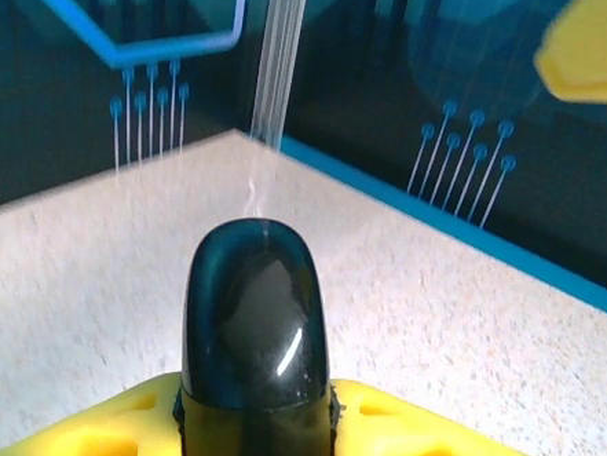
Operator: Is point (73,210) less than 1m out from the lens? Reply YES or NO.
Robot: YES
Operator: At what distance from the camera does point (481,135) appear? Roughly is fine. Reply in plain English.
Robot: The camera depth at point (481,135) is 0.69m.
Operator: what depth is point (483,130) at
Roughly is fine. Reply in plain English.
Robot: The camera depth at point (483,130) is 0.68m.
